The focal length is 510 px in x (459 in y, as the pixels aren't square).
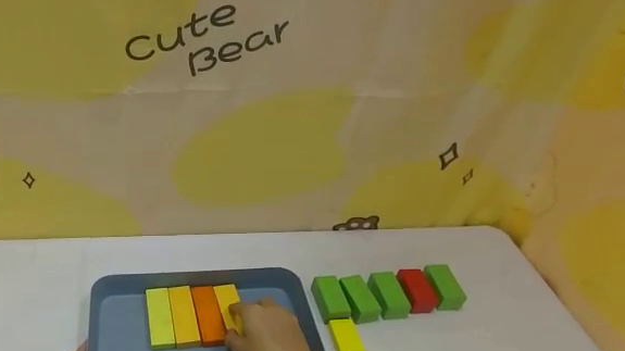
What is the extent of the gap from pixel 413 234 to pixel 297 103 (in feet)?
1.066

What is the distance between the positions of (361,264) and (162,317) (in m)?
0.289

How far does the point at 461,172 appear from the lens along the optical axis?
837 millimetres

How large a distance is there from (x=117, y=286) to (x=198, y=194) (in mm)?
178

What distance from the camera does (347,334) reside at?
67.4 cm

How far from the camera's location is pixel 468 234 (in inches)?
34.63

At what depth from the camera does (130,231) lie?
73.3cm

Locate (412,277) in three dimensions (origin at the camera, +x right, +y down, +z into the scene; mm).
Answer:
(128, 153, 753)

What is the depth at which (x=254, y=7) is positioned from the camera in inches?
22.07

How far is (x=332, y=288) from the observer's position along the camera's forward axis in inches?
27.89

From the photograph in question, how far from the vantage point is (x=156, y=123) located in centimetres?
62.0

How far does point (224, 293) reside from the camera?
67.5 cm

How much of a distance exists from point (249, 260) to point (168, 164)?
190 mm

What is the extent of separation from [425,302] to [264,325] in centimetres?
26.1

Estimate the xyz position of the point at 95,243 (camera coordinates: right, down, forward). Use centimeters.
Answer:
(-31.6, 11.4, 71.3)

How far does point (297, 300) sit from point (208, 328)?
0.412 feet

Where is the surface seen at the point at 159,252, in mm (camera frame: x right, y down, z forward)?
(-215, 124, 713)

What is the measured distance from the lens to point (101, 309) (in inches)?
24.35
